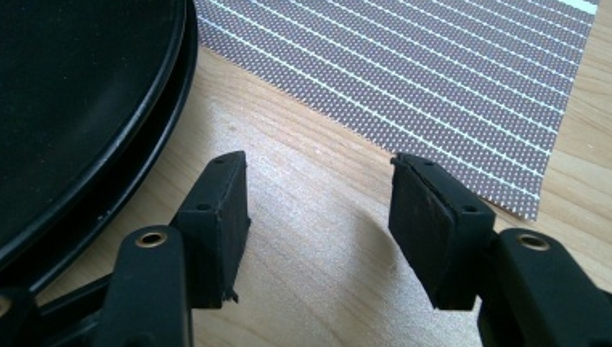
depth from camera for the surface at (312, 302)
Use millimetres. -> 100 mm
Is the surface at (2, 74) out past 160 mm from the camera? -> No
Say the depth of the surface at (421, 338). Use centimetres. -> 10.0 cm
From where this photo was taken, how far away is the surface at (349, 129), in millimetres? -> 134 mm
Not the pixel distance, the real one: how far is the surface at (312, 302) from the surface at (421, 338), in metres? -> 0.032 m
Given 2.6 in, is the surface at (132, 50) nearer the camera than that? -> No
